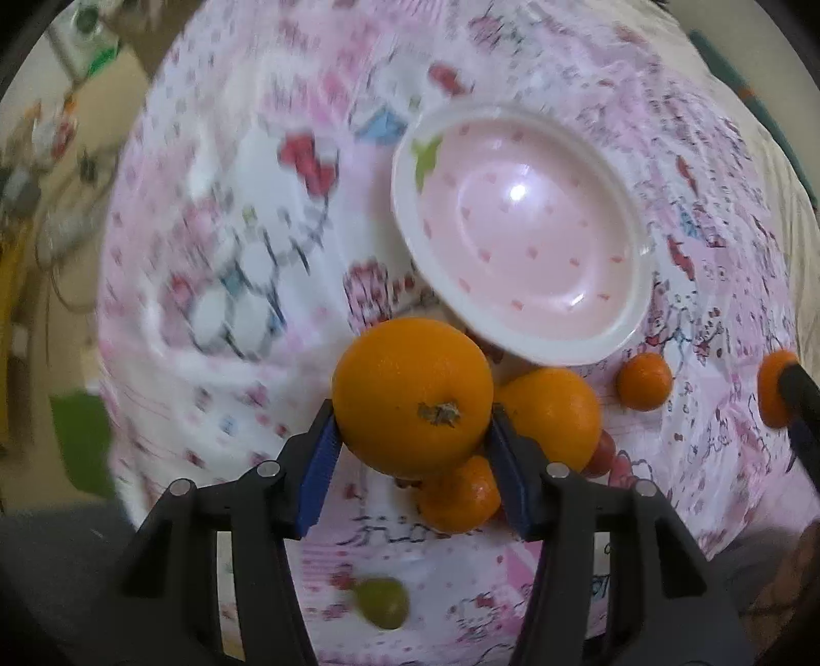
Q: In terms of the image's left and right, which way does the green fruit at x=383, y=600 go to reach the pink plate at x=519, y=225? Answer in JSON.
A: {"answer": "right"}
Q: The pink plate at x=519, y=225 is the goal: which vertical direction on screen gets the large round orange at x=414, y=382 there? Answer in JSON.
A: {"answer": "up"}
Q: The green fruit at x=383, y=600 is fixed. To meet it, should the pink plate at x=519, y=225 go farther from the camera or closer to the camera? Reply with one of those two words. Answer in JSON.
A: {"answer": "closer"}
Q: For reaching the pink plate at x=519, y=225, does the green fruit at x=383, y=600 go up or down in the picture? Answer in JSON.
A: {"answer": "up"}
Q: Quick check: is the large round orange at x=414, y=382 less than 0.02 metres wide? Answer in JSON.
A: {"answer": false}
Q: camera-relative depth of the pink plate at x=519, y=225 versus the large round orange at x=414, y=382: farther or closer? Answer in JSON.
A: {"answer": "farther"}
